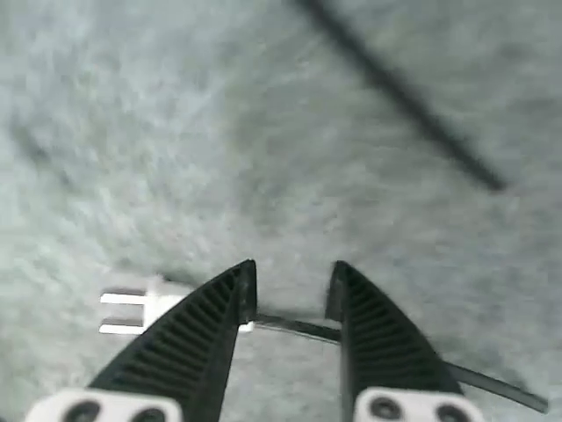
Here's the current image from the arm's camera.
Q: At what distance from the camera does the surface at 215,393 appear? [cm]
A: About 8.8 centimetres from the camera.
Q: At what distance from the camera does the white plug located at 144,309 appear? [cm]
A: About 15.2 centimetres from the camera.
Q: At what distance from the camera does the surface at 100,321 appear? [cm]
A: About 15.5 centimetres from the camera.
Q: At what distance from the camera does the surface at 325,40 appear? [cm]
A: About 11.3 centimetres from the camera.
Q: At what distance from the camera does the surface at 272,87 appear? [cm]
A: About 11.8 centimetres from the camera.
